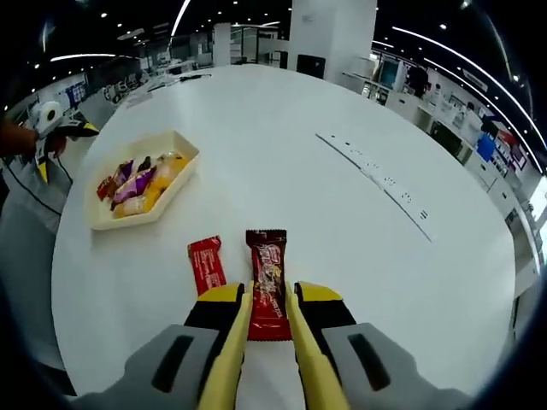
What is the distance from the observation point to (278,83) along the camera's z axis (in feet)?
2.246

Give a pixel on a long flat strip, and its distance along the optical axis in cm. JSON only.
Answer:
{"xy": [376, 180], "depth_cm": 26.1}

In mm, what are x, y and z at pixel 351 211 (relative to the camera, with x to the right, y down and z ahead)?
(104, 7, 216)

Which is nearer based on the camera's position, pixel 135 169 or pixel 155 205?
pixel 155 205

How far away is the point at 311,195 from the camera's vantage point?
0.231 metres

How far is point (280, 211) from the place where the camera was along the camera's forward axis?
212 mm

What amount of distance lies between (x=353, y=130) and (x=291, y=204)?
304 mm

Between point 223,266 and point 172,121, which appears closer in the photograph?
point 223,266

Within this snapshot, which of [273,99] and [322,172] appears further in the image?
[273,99]

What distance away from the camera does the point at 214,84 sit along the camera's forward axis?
661mm

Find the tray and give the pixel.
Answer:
(101, 220)

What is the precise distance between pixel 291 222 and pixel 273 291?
0.316 ft

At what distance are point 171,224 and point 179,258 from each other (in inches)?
1.87

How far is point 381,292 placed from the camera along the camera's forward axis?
0.147m

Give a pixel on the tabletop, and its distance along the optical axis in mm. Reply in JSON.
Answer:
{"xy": [359, 256], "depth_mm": 176}

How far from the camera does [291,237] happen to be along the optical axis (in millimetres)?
190

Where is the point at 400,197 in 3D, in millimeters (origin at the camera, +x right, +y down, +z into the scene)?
(210, -14, 239)

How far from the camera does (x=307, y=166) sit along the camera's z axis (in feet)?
0.885

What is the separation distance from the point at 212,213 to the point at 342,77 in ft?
9.918

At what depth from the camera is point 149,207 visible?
169 millimetres
